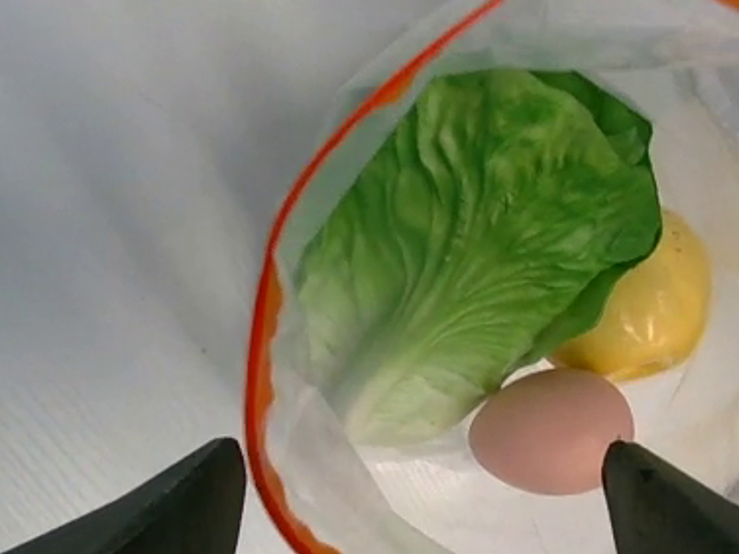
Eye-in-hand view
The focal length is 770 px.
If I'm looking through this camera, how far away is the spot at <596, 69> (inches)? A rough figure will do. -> 15 inches
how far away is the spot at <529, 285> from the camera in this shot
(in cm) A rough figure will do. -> 23 centimeters
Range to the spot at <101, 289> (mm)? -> 327 millimeters
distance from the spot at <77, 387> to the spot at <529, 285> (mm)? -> 199 millimeters
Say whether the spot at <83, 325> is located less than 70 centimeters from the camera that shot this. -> yes
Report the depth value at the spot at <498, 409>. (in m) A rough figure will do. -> 0.26 meters
